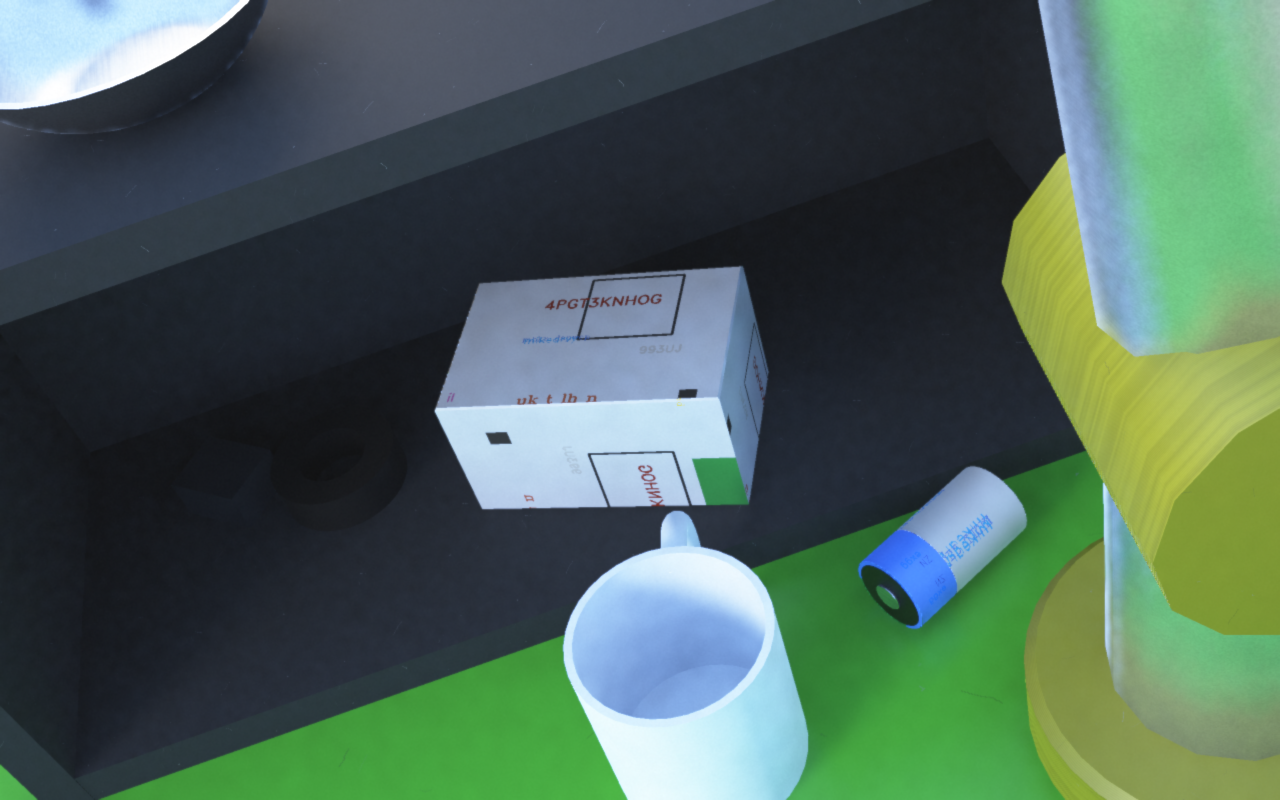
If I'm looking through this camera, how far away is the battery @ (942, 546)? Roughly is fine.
22 in.
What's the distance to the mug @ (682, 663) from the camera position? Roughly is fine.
Its depth is about 22 in.
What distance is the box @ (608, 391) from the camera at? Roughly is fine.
23 in or so.
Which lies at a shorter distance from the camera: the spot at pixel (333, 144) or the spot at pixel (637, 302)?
The spot at pixel (333, 144).
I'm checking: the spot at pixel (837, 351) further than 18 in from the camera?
Yes
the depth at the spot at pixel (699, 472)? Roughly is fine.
About 23 in.
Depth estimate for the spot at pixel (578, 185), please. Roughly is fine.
The depth is 27 in.
